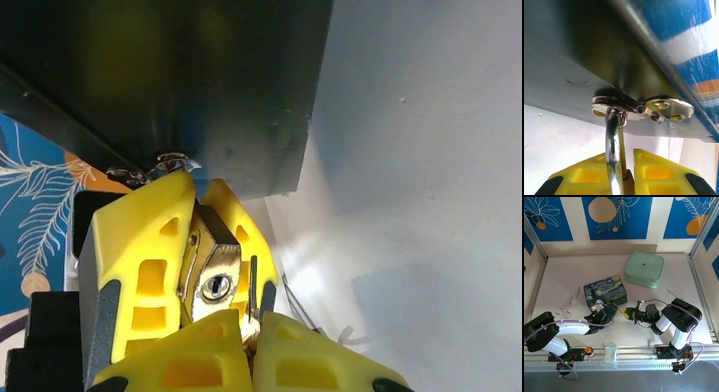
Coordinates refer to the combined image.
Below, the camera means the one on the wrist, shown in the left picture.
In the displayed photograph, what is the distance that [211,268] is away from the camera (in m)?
0.110

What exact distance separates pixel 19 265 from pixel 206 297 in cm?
70.9

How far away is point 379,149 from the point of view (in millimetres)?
178

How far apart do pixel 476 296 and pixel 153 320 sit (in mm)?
107

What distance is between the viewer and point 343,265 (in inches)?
11.56

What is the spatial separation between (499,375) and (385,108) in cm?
10.3

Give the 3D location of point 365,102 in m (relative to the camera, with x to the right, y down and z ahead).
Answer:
(0.046, -0.042, 0.176)

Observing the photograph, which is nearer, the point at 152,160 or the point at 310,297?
the point at 152,160

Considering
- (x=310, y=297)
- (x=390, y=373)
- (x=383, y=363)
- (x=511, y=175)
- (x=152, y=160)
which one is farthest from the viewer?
(x=310, y=297)

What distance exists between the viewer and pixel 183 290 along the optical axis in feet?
0.386

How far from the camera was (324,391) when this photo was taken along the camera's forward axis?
6.1 cm

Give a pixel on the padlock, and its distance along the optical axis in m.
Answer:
(212,284), 0.113 m

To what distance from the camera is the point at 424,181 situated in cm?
14.8

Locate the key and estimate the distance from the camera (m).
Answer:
[253,288], 0.131 m

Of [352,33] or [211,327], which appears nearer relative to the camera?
[211,327]

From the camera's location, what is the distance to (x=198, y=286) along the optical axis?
111 mm

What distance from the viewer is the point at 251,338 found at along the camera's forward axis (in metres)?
0.079

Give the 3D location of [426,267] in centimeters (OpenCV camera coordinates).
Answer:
(6.8, 3.0, 16.6)

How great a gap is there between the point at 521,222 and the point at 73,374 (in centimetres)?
15.1
